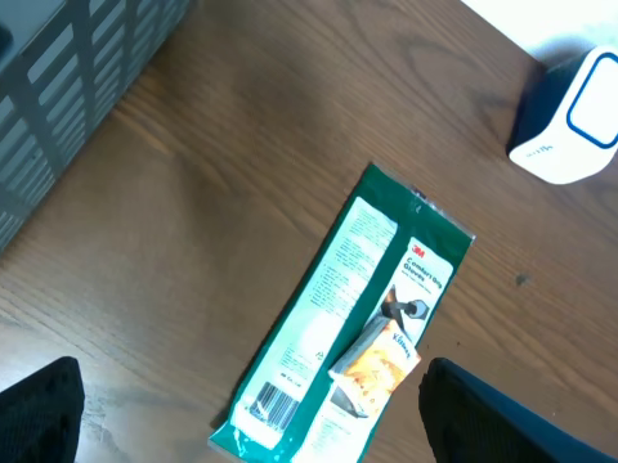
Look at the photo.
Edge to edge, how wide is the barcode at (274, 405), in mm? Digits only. 36
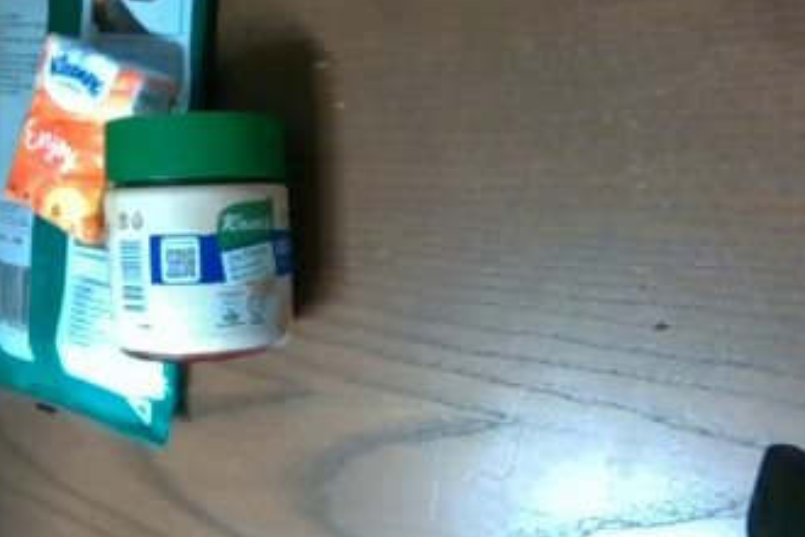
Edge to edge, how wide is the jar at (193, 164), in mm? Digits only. 63
